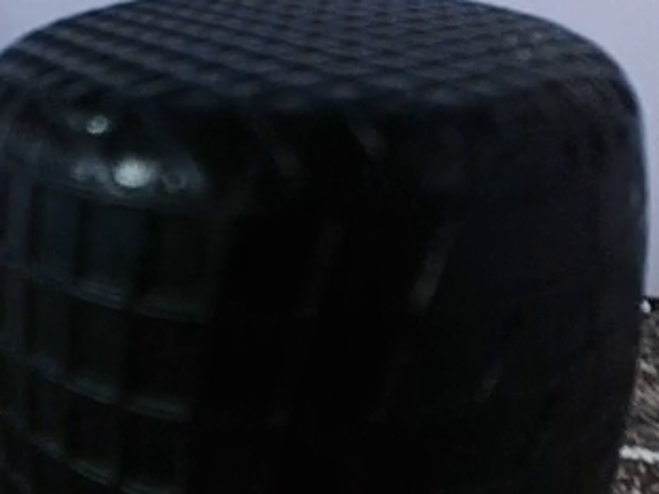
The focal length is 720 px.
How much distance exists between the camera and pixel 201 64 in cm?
4.8

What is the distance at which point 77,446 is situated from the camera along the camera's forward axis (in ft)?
0.160

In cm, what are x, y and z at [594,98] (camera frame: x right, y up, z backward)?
(2.0, 1.1, -5.1)

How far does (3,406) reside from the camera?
0.174 feet

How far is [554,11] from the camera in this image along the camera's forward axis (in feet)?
1.538

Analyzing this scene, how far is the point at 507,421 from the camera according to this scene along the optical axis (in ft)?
0.157

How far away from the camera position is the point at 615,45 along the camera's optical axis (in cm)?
46.9

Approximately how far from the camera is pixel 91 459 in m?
0.048

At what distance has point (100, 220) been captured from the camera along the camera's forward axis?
0.043 metres

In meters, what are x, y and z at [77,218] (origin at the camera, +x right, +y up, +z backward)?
(-0.016, 0.002, -0.043)

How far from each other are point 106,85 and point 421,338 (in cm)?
2.6

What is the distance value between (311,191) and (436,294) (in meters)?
0.010

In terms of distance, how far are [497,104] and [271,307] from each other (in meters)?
0.020

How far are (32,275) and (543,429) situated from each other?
3.8cm

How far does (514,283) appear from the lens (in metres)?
0.046

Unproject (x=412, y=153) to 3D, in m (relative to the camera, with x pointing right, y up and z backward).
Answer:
(0.005, 0.006, -0.042)

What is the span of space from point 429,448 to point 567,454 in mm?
13
